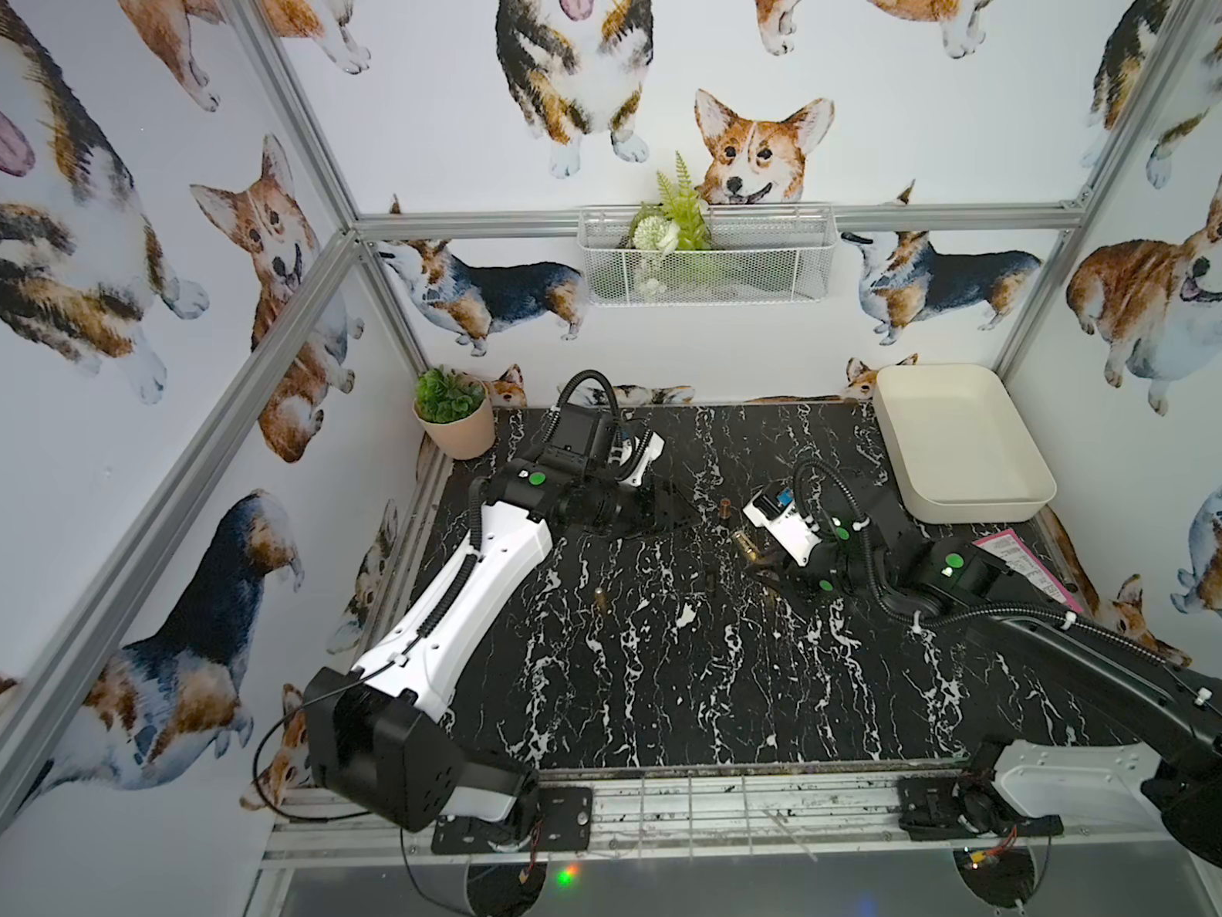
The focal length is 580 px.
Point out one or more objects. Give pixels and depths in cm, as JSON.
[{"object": "cream plastic tray", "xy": [970, 475], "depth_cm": 76.9}]
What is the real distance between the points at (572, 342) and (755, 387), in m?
0.397
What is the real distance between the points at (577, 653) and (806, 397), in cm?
72.5
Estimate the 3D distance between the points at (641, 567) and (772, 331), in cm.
52.2
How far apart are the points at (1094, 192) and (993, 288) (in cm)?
20.8
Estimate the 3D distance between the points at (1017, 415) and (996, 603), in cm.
74.6
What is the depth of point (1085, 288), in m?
0.980
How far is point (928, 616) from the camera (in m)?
0.517
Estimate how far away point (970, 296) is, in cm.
109.1
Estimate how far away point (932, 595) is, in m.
0.518
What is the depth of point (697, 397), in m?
1.271
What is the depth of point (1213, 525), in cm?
75.6
